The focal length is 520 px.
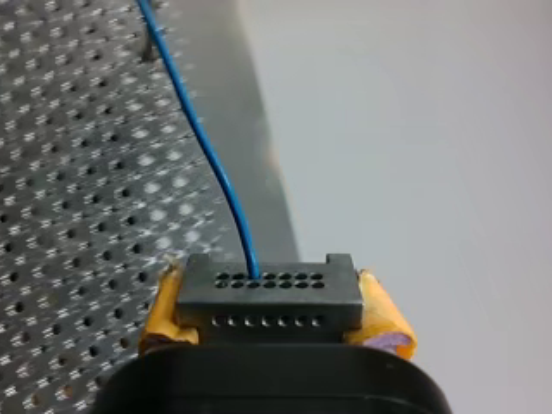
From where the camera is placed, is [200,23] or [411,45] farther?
[411,45]

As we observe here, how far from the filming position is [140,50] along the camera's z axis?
374 mm

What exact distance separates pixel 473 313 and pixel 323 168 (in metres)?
0.163

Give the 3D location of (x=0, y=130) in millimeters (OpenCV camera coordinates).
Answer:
(-185, -52, 347)

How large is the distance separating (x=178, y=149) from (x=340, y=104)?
5.13 inches

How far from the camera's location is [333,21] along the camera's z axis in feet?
1.357

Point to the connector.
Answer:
(268,299)

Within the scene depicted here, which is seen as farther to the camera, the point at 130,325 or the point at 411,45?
the point at 411,45

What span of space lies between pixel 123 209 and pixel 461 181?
0.858 ft

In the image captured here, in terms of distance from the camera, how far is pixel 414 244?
406mm

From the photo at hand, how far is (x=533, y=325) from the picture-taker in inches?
16.47

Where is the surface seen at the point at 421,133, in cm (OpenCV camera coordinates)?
(11.5, -5.8, 41.7)

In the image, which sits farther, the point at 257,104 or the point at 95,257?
the point at 257,104

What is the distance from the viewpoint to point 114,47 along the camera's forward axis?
371 mm

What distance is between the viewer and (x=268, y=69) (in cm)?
39.6

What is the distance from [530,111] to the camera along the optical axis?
43.9cm

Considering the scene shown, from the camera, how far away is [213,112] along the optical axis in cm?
37.8

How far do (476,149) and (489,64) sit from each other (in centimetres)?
7.3
